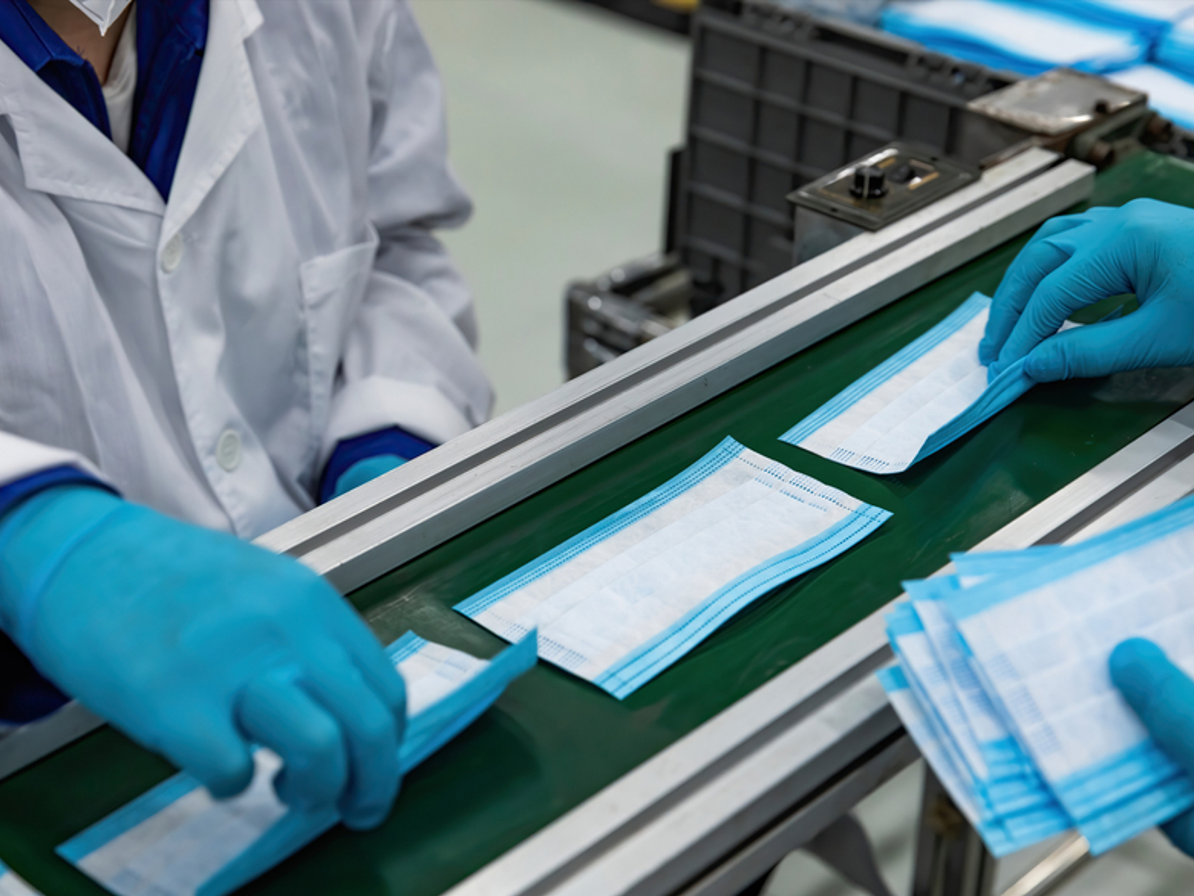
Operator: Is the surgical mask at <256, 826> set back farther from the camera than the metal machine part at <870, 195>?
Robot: no
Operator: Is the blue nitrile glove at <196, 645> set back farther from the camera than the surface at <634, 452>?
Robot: no
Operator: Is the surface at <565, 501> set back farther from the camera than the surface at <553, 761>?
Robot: yes
